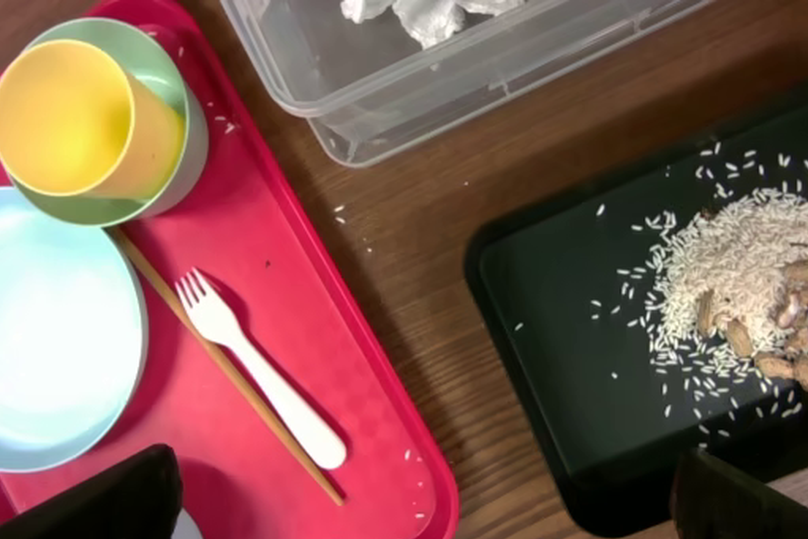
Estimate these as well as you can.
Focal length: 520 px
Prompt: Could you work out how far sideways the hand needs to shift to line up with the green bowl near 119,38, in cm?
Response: 17.5 centimetres to the left

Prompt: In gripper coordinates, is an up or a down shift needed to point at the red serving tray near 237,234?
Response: down

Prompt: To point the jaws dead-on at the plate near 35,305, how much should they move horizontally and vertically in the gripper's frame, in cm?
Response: 26.5 centimetres to the left, 8.5 centimetres down

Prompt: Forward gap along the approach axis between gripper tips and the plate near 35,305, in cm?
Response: around 23.2 centimetres

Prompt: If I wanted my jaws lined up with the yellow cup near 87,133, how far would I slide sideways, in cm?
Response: 18.0 centimetres to the left

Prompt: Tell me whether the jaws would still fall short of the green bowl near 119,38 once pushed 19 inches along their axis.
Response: no

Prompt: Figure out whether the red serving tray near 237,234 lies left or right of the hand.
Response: left

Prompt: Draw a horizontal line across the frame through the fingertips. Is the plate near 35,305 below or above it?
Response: above

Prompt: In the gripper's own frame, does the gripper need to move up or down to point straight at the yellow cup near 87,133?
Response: up

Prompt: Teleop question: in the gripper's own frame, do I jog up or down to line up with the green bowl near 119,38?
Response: up

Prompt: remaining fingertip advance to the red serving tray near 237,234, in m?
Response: around 0.240 metres

